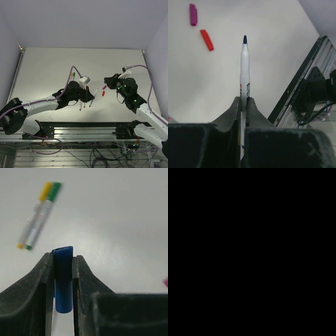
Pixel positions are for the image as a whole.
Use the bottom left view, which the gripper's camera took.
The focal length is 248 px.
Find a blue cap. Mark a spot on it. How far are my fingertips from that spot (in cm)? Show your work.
Where the fingertips would meet: pixel (69, 257), depth ≈ 14.9 cm
Blue cap: pixel (63, 280), depth ≈ 14.7 cm
Ahead = object depth - fingertip depth = 14.7 - 14.9 = -0.2 cm
Right of the fingertips ≈ -0.3 cm
Down from the fingertips ≈ 1.3 cm
Distance = sqrt(ahead^2 + right^2 + down^2) = sqrt((-0.2)^2 + (-0.3)^2 + 1.3^2) = 1.3 cm
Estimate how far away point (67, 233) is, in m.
0.422
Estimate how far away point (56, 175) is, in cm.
49.5
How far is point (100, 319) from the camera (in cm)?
3.3
